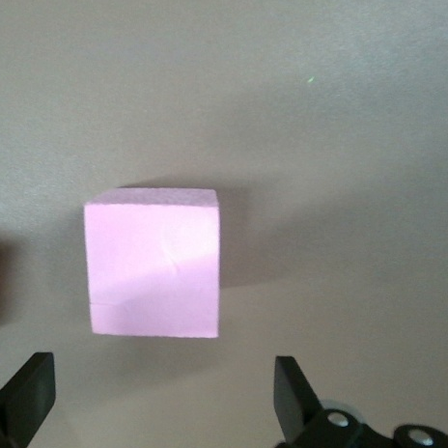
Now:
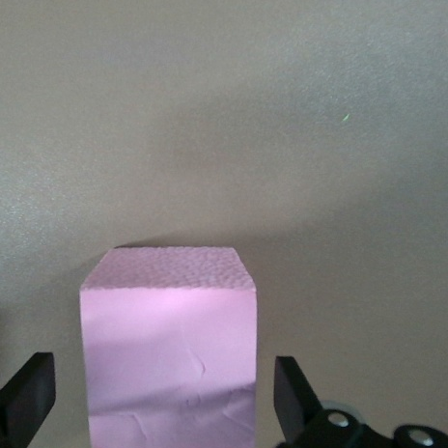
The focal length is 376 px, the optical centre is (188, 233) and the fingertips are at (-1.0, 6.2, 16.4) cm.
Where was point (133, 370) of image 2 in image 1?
[124, 269]
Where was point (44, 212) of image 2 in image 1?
[60, 158]
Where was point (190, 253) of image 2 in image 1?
[177, 191]
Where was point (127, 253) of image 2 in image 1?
[126, 190]
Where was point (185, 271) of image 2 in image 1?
[168, 198]
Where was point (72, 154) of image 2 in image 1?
[83, 109]
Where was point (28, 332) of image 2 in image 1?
[47, 257]
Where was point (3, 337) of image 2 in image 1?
[27, 260]
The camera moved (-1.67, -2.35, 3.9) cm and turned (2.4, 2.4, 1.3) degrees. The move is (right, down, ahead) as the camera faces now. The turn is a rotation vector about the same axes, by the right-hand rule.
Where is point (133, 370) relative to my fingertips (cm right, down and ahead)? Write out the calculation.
Match in image 1: (124, 269)
Lens distortion: small
Without the rotation = (124, 269) rotated by (-2.4, -2.4, -1.3) degrees = (108, 287)
Parallax in y = 287 − 370 = -83 px
Pixels from centre = 287 − 233 = 54 px
Depth = (focal length × move down − pixels from centre × move ahead) ÷ parallax = (376 × (-2.35) − 54 × 3.9) ÷ (-83) = (-883.6 − 210.6) ÷ (-83) = -1094.2 ÷ (-83) = 13.2 cm
Right of the camera = (x − centre x) × depth ÷ focal length = (133 − 188) × 13.2 ÷ 376 = -1.9 cm
Down from the camera = (y − centre y) × depth ÷ focal length = (370 − 233) × 13.2 ÷ 376 = 4.8 cm
From the fingertips = (right, down, depth) − fingertips = (-1.9, 4.8, 13.2) − (-1.0, 6.2, 16.4) = (-0.9, -1.4, -3.2) cm
Between the fingers? maybe
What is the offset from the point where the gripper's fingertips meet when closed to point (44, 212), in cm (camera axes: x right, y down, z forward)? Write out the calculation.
Match in image 1: (60, 158)
Lens distortion: small
Without the rotation = (60, 158) rotated by (-2.4, -2.4, -1.3) degrees = (42, 176)
Parallax in y = 176 − 212 = -36 px
Pixels from centre = 176 − 233 = -57 px
Depth = (focal length × move down − pixels from centre × move ahead) ÷ parallax = (376 × (-2.35) − (-57) × 3.9) ÷ (-36) = (-883.6 − (-222.3)) ÷ (-36) = -661.3 ÷ (-36) = 18.4 cm
Right of the camera = (x − centre x) × depth ÷ focal length = (44 − 188) × 18.4 ÷ 376 = -7.0 cm
Down from the camera = (y − centre y) × depth ÷ focal length = (212 − 233) × 18.4 ÷ 376 = -1.0 cm
From the fingertips = (right, down, depth) − fingertips = (-7.0, -1.0, 18.4) − (-1.0, 6.2, 16.4) = (-6.0, -7.2, 2.0) cm
Between the fingers? no
